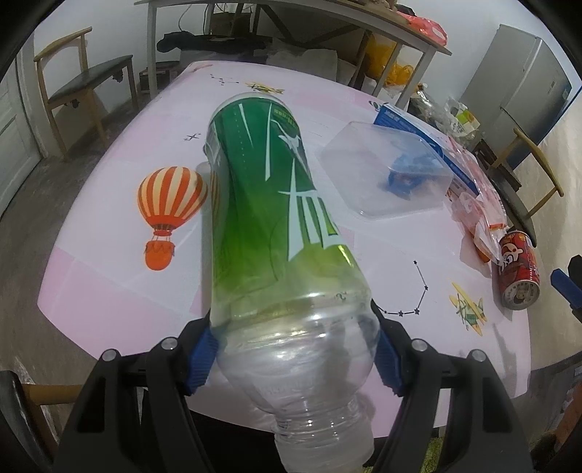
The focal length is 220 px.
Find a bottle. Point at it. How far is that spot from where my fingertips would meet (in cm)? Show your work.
Where the fingertips would meet: at (291, 302), depth: about 13.1 cm
Bottle: at (294, 324), depth: about 6.9 cm
Ahead = object depth - fingertip depth = 6.9 - 13.1 = -6.2 cm
Right of the fingertips: about 0.1 cm
Down from the fingertips: about -0.9 cm
Straight-line distance = sqrt(ahead^2 + right^2 + down^2) = sqrt((-6.2)^2 + 0.1^2 + (-0.9)^2) = 6.3 cm
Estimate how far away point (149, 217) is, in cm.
14.3
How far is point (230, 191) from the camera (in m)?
0.098
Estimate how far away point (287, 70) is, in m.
0.396
